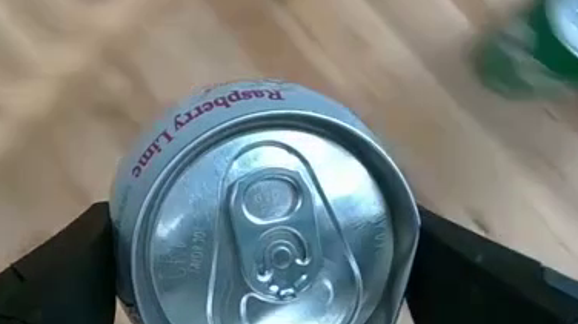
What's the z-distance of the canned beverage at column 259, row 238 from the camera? 8.9 cm.
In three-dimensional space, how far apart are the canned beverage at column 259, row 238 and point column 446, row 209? 30.9 cm.
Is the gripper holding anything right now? Yes, it has a silver drink can between its black fingers.
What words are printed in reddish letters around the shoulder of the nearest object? The words "Raspberry Lime" are printed there.
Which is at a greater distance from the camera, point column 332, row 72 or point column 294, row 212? Point column 332, row 72.
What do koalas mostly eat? Koalas mostly eat eucalyptus leaves.
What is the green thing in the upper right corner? A green can
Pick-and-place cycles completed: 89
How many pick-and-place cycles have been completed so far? 89 cycles
